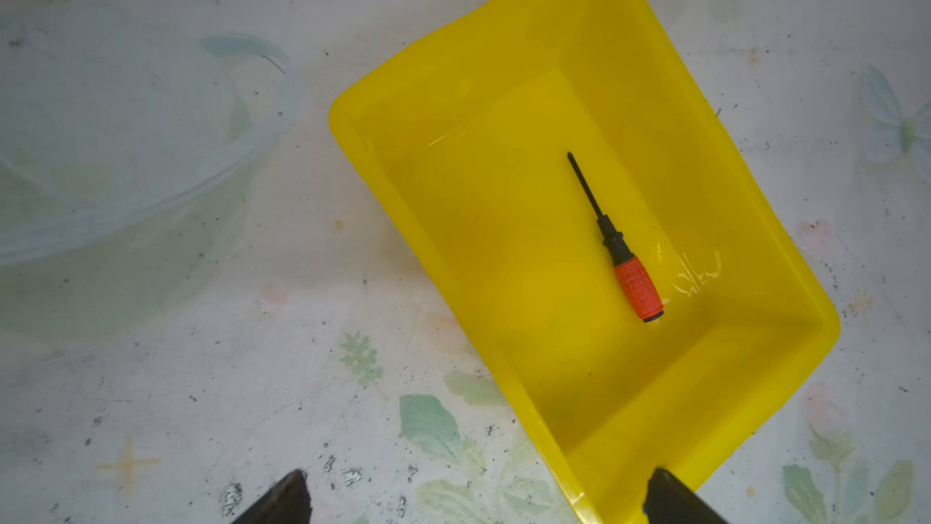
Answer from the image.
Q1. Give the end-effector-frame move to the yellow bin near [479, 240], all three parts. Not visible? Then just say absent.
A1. right by 0.2 centimeters; up by 1.4 centimeters; forward by 16.6 centimeters

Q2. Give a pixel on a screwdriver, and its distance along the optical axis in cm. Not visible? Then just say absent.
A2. [620, 250], 23.7 centimeters

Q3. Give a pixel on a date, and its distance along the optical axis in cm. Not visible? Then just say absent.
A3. absent

